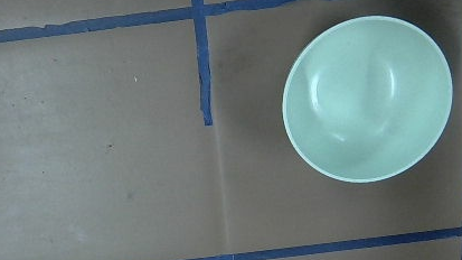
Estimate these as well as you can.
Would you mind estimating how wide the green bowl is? 13.2 cm or so.
